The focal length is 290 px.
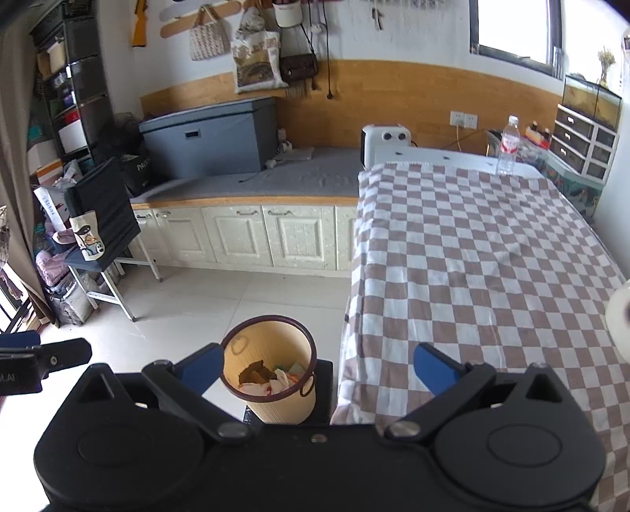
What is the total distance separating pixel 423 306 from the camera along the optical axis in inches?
17.16

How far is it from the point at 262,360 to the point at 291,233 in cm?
73.5

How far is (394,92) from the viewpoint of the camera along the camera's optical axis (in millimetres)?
1346

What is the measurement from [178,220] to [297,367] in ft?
3.609

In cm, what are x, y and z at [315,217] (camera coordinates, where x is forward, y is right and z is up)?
(132.1, -2.8, 25.7)

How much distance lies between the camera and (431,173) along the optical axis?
0.792m

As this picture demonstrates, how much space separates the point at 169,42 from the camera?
122.3 centimetres

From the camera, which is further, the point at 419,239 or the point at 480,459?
the point at 419,239

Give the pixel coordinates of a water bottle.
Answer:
(508, 146)

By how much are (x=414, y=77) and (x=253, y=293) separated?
1.467 metres

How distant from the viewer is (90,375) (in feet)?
0.220

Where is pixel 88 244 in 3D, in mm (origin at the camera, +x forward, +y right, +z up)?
(1019, -1060, 133)

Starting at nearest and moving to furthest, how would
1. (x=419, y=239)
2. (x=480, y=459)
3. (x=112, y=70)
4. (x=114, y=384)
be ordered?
(x=480, y=459) → (x=114, y=384) → (x=419, y=239) → (x=112, y=70)

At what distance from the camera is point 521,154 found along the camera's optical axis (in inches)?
44.57

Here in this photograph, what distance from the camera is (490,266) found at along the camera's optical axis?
0.493m

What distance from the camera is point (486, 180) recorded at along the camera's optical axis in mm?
765

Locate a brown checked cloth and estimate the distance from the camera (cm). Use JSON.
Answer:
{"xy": [472, 252], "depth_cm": 53.0}

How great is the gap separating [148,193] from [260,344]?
1.201 m
